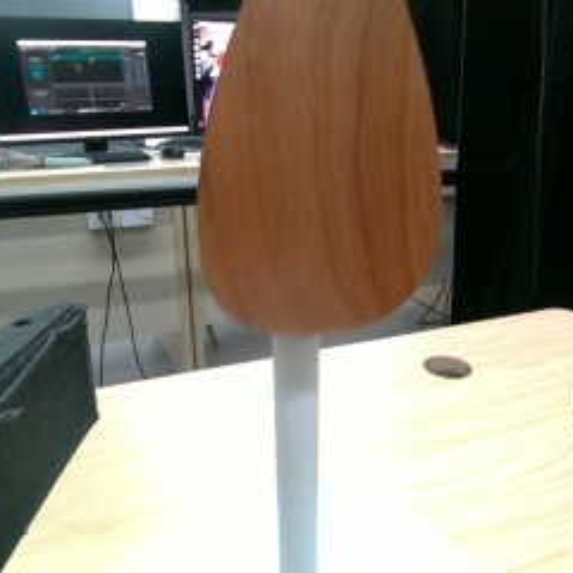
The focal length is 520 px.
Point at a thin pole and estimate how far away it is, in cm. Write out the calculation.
Location: (294, 454)
Edge pixels: (275, 453), (318, 453)
Size in pixels = 318 − 275 = 43 px
Physical size ≈ 1.8 cm
Depth = focal length × physical size ÷ size in pixels = 520 × 1.8 ÷ 43 = 21.8 cm
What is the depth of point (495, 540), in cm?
33.3
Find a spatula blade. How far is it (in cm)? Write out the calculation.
Location: (318, 180)
Edge pixels: (201, 167), (438, 167)
Size in pixels = 438 − 201 = 237 px
Physical size ≈ 7.2 cm
Depth = focal length × physical size ÷ size in pixels = 520 × 7.2 ÷ 237 = 15.8 cm
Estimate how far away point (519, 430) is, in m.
0.444
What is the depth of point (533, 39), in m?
1.349
